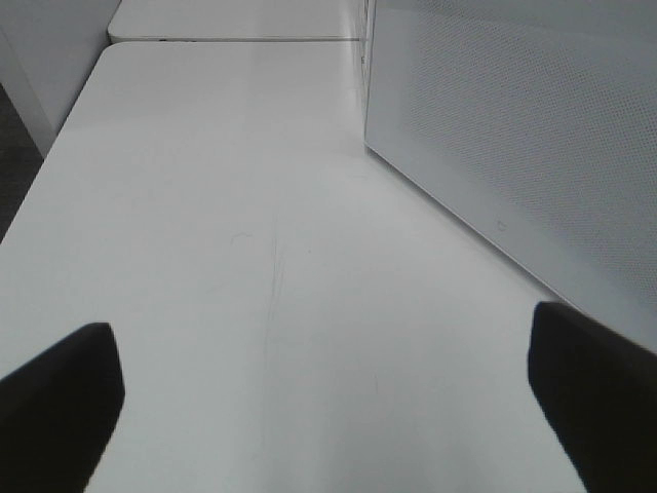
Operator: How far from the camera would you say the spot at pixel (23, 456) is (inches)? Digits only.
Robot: 3.3
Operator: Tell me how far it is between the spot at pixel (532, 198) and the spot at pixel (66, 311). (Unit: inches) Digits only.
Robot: 15.1
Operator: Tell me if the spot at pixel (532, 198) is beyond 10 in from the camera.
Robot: yes
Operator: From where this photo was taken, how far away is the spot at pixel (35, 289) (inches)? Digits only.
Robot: 17.1
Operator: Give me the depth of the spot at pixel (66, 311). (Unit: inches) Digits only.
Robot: 16.5
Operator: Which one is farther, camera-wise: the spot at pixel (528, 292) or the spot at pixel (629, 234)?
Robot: spot at pixel (528, 292)
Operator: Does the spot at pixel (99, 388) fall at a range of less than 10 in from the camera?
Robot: yes
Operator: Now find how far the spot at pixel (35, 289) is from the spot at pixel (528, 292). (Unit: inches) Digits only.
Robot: 16.4
